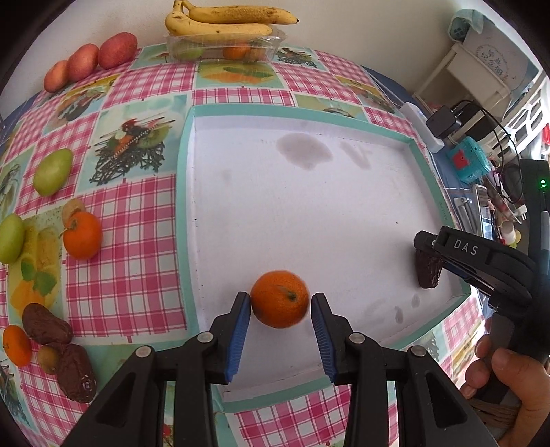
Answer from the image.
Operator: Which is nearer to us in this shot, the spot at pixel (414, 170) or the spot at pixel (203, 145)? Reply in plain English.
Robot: The spot at pixel (203, 145) is nearer the lens.
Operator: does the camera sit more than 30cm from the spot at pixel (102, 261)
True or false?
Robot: false
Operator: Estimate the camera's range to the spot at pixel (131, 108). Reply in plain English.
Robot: It's 16.1cm away.
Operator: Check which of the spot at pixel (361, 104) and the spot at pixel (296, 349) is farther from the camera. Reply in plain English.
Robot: The spot at pixel (361, 104), by depth.
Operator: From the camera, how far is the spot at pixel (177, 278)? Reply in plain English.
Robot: Roughly 13.4cm.
